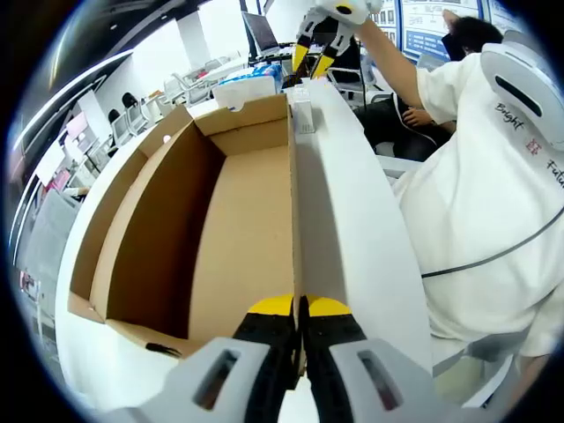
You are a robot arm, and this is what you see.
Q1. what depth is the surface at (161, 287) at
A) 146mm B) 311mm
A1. A)

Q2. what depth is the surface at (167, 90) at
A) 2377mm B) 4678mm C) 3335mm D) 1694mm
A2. A)

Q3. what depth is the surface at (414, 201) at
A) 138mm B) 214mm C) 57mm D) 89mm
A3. B)

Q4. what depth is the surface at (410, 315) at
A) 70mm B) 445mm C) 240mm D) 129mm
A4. D)

